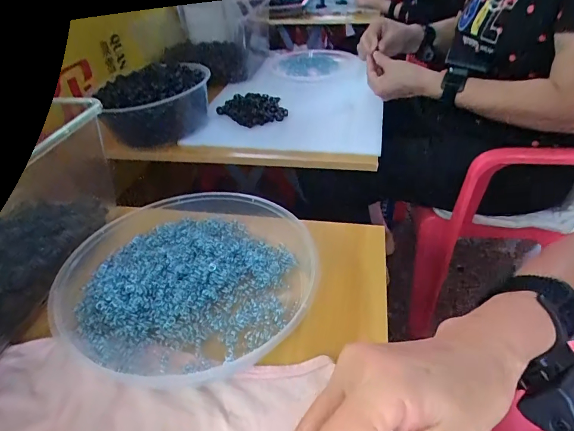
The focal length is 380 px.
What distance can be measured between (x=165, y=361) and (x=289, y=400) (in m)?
0.106

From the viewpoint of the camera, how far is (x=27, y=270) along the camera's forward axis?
0.336 meters

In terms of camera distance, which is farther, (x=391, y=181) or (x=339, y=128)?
(x=339, y=128)

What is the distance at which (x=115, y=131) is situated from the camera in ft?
2.216

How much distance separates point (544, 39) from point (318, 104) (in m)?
0.426

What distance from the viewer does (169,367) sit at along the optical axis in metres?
0.307

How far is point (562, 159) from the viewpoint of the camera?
2.044 feet

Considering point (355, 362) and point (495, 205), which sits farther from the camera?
point (495, 205)

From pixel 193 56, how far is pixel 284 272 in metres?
0.811

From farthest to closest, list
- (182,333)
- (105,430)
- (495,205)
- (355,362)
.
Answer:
(495,205), (182,333), (105,430), (355,362)

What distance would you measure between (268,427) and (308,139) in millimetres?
740

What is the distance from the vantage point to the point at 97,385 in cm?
29.6

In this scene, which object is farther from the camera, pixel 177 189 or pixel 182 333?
pixel 177 189

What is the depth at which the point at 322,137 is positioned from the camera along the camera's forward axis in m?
0.906

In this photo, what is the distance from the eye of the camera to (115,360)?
0.307m

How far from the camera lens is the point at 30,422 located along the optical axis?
0.281m

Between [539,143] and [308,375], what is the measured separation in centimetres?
57.4

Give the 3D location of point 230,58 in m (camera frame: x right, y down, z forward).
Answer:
(-0.140, -0.393, 0.950)

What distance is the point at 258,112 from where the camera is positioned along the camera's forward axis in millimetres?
768

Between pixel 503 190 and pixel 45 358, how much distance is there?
28.03 inches

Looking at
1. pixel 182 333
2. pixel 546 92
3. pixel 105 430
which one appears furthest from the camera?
pixel 546 92

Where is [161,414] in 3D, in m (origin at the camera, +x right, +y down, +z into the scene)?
(-0.093, 0.147, 0.281)

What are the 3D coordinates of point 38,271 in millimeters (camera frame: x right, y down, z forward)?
(-225, 50, 345)
